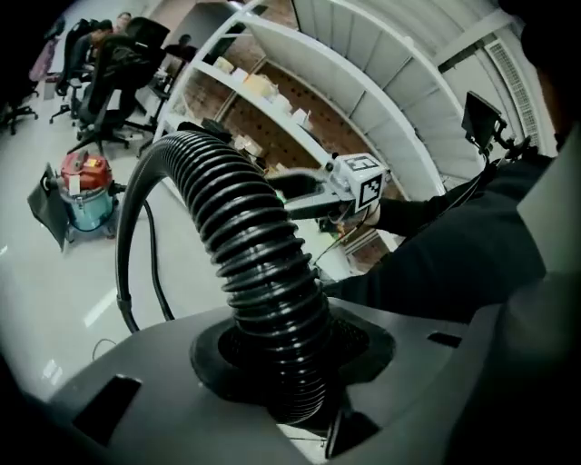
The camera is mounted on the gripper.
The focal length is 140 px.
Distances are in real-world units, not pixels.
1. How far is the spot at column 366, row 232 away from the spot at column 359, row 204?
134.1 centimetres
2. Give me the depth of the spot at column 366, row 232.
137.2 centimetres
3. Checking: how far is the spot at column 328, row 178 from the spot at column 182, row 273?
103.4 centimetres
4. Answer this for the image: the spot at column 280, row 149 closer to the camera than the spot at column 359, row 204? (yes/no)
no
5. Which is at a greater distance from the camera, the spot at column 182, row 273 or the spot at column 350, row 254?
the spot at column 350, row 254
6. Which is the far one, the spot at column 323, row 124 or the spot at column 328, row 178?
the spot at column 323, row 124
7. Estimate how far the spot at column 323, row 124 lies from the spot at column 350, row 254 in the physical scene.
133.9 centimetres
